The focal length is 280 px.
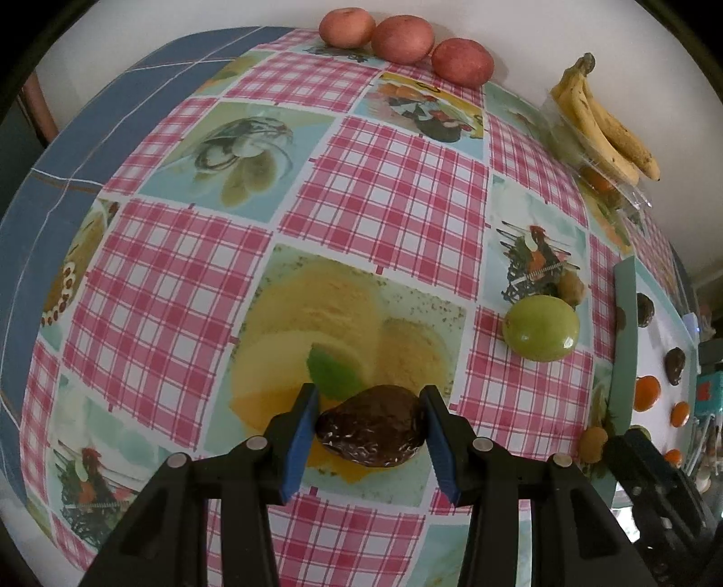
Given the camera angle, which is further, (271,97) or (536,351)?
(271,97)

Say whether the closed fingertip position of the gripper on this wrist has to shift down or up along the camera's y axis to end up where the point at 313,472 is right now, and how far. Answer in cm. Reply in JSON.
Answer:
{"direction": "down", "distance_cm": 3.9}

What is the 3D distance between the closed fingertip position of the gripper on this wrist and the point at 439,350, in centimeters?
4.5

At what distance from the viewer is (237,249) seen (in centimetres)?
13.6

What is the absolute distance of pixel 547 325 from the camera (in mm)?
124

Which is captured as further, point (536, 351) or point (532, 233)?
point (532, 233)

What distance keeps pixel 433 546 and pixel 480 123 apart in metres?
0.343

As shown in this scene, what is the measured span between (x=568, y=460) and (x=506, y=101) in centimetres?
40.9

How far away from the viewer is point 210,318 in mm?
125

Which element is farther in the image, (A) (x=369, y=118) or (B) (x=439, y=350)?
(A) (x=369, y=118)

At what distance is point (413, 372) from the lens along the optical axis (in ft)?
0.453

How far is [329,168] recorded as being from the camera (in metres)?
0.161

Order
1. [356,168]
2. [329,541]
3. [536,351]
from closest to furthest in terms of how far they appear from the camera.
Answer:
[329,541], [536,351], [356,168]

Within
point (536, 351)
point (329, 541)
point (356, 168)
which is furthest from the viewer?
point (356, 168)

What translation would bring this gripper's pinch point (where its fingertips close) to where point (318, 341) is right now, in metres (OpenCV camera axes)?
(-0.023, -0.023, 0.003)

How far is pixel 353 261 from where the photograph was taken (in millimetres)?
147

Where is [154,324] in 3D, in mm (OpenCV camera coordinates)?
(-113, 4, 117)

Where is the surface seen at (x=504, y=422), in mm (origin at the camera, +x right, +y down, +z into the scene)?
(81, 61, 140)

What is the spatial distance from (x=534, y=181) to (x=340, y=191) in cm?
18.0

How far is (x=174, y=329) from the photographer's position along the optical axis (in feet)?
0.391

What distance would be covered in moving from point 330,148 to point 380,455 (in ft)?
0.609

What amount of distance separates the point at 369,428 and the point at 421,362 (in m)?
0.053

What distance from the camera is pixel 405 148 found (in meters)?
0.178

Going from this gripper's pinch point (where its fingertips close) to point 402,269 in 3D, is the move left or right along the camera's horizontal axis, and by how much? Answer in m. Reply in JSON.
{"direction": "right", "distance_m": 0.020}

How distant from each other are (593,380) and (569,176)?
0.228m

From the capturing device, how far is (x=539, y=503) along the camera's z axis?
0.058 m

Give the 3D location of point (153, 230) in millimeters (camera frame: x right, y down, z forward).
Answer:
(-132, -54, 129)
